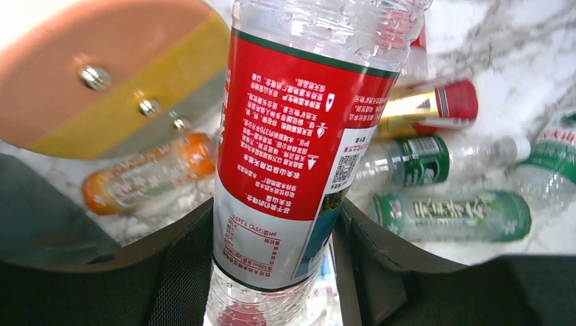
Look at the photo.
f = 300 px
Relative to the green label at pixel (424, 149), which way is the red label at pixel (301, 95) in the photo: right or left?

left

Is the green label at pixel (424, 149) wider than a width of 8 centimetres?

no

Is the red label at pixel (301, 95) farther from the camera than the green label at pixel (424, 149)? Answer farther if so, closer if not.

closer

